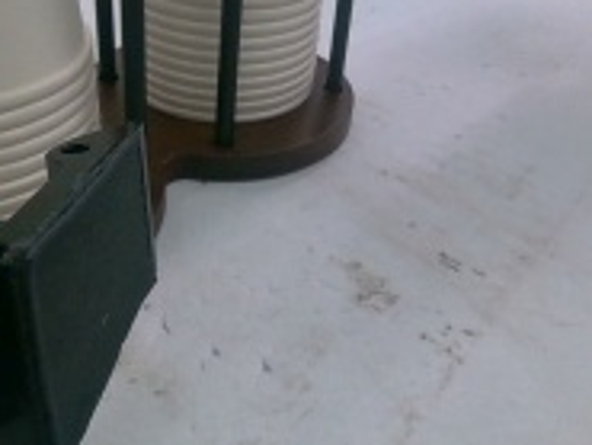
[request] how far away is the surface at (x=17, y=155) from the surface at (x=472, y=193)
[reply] 0.157 metres
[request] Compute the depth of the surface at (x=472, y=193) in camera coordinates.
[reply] 0.259 metres
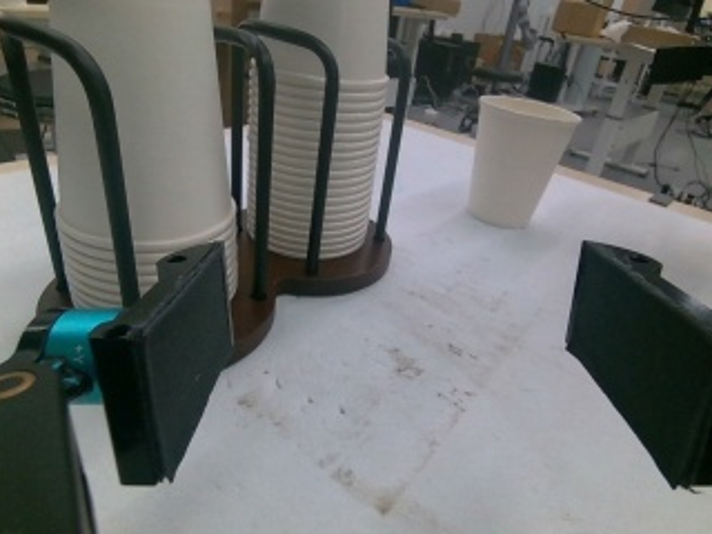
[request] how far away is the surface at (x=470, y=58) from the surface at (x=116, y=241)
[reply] 4.004 metres
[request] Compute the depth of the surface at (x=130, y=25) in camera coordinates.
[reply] 0.157 metres
